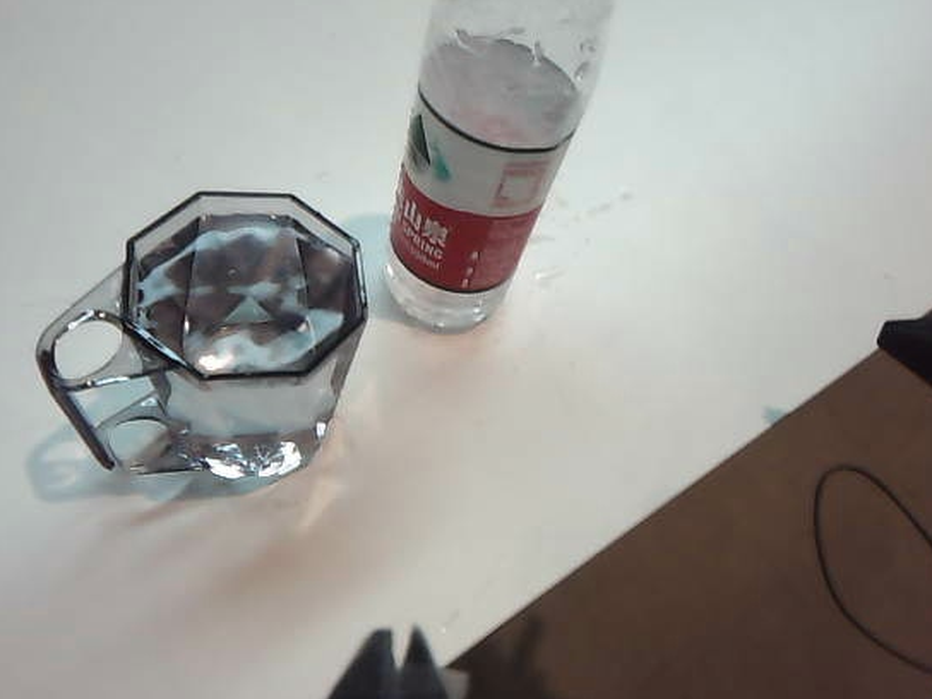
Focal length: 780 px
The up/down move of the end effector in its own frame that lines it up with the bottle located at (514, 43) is 4.1 cm up.
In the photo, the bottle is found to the right of the gripper.
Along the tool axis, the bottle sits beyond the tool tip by 22.2 cm.
